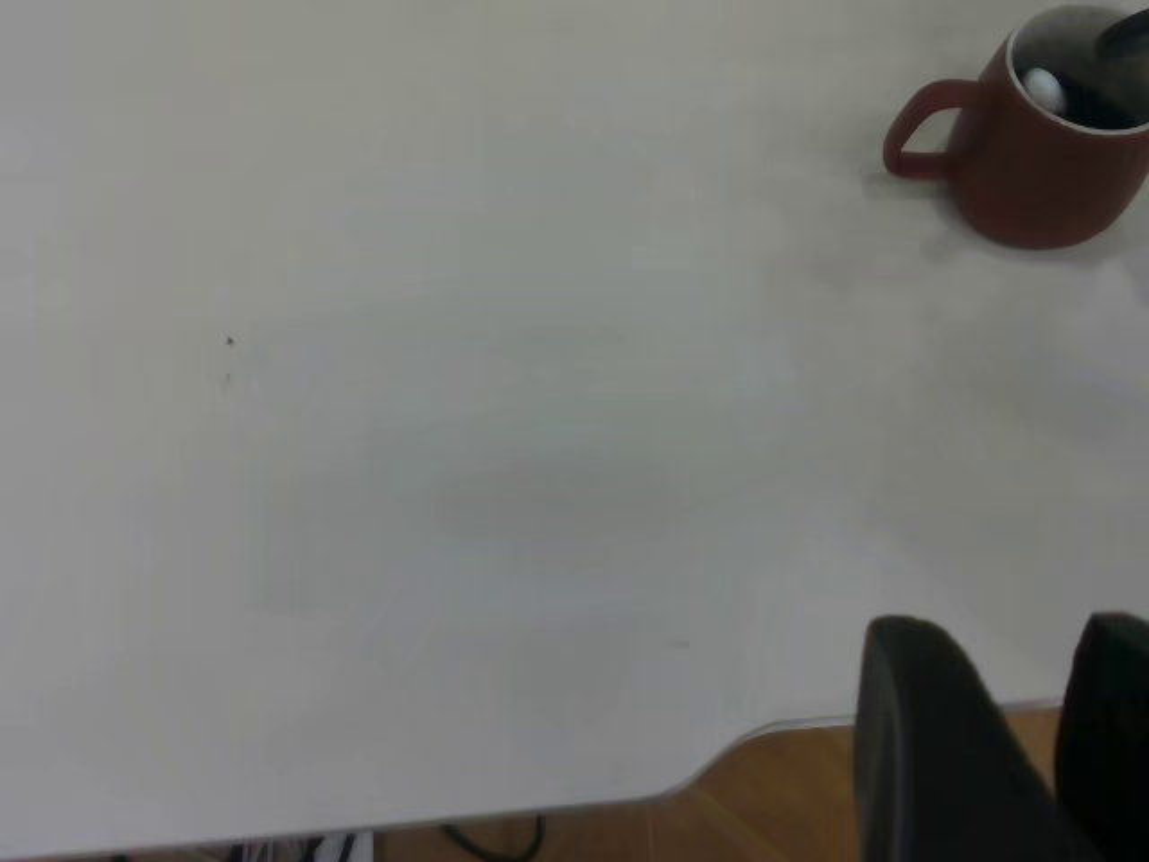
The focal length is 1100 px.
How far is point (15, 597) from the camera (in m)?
0.484
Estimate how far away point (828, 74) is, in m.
0.605
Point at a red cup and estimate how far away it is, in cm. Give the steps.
Location: (1038, 180)
Endpoints: (990, 64), (1096, 233)
Span in the image = √((1096 - 990)² + (233 - 64)²) = 199 px
True span ≈ 9.8 cm
Distance = focal length · true span / span in the image = 1100 · 9.8 / 199 = 54.2 cm
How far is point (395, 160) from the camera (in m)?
0.583
